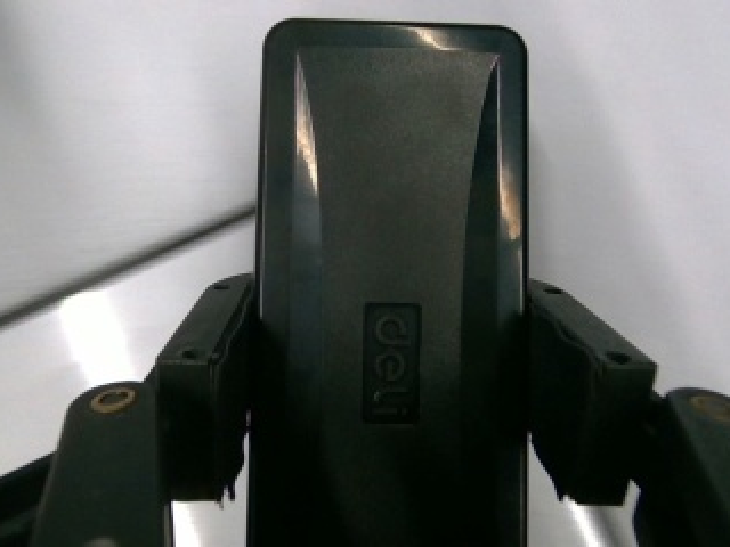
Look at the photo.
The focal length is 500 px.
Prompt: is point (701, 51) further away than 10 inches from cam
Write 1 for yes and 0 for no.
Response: 0

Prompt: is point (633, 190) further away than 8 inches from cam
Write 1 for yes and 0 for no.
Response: 0

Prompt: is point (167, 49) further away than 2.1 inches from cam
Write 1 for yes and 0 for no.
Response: 1

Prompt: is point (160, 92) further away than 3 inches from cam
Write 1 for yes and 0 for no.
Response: 1

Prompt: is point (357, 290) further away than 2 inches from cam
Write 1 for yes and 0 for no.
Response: 1

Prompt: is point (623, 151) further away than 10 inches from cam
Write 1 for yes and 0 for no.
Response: 0

